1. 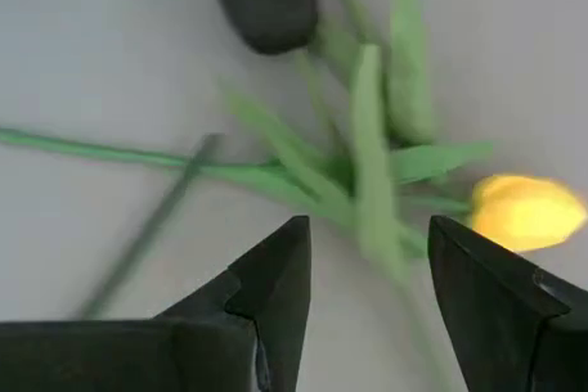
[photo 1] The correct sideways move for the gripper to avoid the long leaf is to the left.
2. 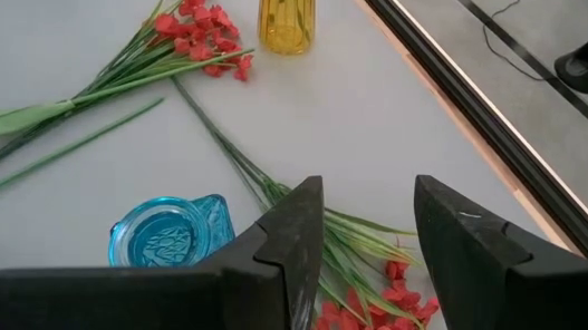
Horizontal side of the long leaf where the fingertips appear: right
